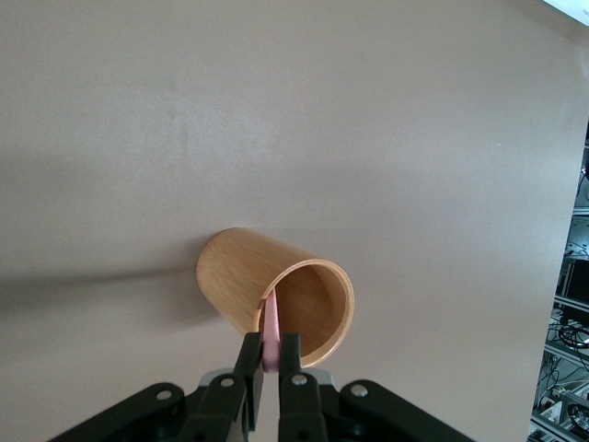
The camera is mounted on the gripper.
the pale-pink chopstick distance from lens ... 0.18 m
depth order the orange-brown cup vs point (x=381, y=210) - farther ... point (x=381, y=210)
